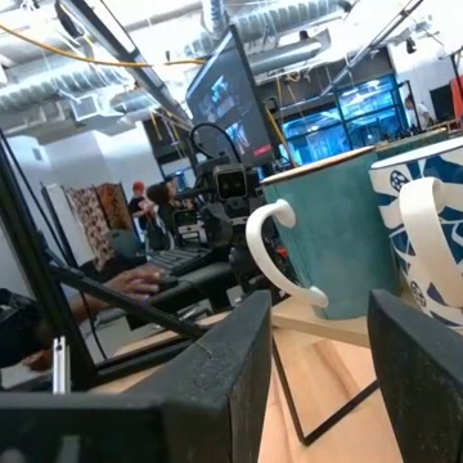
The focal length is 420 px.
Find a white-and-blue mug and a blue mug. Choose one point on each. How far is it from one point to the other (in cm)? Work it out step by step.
White-and-blue mug: at (437, 184), depth ≈ 21.8 cm
Blue mug: at (320, 207), depth ≈ 29.6 cm
Offset across the image ≈ 5.5 cm
Depth offset = 29.6 − 21.8 = 7.8 cm
Total distance = √(offset across the image² + depth offset²) = √(5.5² + 7.8²) = 9.5 cm
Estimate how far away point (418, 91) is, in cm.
549.7
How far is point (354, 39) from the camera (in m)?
5.299
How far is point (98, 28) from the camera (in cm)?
330.0
